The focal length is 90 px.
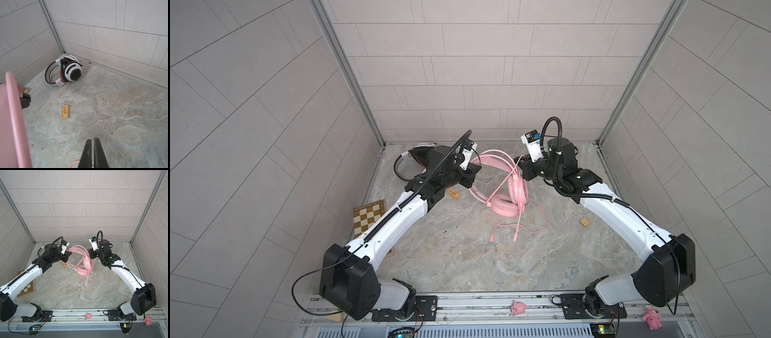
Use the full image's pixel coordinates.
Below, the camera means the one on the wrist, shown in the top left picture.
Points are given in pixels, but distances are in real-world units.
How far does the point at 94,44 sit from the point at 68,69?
21.5cm

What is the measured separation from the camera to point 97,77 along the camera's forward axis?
20.83 inches

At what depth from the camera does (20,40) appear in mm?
615

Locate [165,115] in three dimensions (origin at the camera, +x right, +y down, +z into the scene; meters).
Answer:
(0.313, 0.111, 0.326)

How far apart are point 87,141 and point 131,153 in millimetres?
303

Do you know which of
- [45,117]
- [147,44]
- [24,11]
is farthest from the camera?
[24,11]

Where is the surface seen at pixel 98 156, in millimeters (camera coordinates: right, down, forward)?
(11, 49, 64)

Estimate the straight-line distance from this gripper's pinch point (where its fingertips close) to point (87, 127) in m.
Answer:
0.305

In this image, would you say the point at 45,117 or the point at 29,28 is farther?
the point at 29,28

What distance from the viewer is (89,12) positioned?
0.459 metres

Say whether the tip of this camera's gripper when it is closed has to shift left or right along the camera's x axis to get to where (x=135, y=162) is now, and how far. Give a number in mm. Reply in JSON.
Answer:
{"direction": "right", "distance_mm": 155}

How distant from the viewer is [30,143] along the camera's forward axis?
15.57 inches

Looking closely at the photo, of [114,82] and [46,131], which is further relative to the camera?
[114,82]

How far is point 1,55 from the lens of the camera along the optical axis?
22.62 inches

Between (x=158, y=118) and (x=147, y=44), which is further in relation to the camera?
(x=147, y=44)

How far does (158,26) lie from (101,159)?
41.4 cm

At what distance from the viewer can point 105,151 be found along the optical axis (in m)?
0.307

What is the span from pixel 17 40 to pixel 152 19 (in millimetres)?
679

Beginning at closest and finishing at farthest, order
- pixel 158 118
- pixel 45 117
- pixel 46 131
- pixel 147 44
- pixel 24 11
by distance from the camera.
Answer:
pixel 158 118 < pixel 147 44 < pixel 46 131 < pixel 45 117 < pixel 24 11

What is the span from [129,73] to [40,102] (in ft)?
1.645

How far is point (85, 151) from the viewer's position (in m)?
0.070

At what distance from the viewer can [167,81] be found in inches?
15.31

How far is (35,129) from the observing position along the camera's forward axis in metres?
0.428

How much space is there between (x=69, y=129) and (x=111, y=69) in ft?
1.230

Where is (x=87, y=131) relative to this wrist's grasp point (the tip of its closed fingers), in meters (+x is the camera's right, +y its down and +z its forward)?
(0.007, 0.122, 0.274)

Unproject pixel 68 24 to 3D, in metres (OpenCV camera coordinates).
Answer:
(-0.087, -0.329, 0.603)

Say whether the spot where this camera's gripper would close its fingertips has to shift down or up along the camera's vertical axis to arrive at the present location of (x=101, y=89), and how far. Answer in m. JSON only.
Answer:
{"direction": "up", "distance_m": 0.027}
